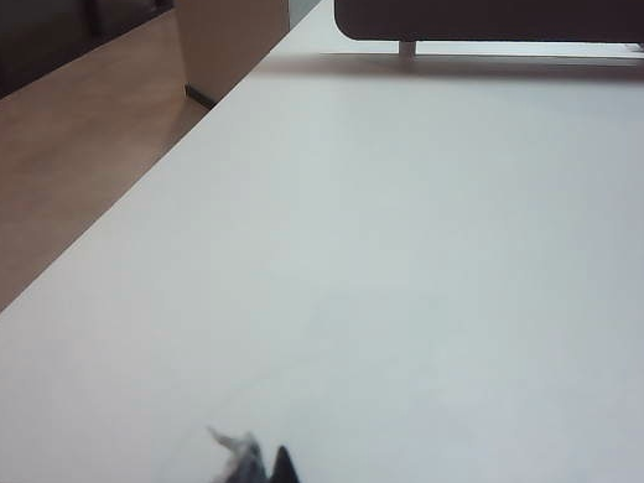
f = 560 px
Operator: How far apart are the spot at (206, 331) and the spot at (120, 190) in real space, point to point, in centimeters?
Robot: 199 centimeters
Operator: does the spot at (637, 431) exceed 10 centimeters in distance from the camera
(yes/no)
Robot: yes
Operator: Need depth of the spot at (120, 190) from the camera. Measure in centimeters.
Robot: 217 centimeters
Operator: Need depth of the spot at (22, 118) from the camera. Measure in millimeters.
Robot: 2896 millimeters
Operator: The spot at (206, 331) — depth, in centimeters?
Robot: 33 centimeters
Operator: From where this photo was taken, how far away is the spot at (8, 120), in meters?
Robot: 2.87 meters
